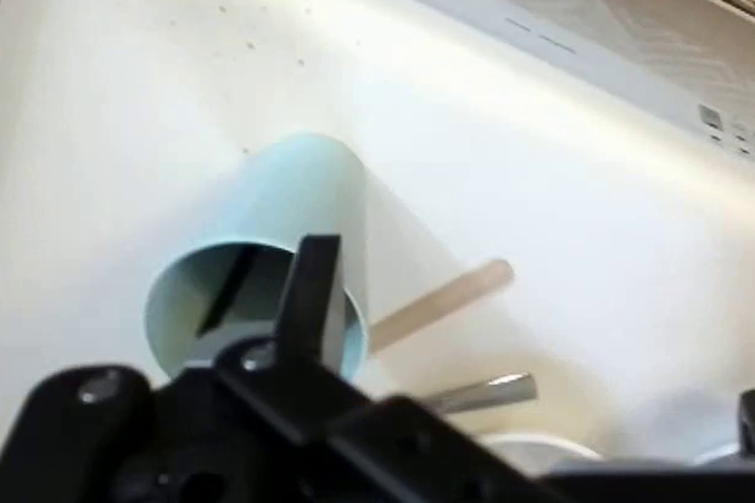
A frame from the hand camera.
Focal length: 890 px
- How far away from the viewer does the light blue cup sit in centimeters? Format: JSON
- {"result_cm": 38.3}
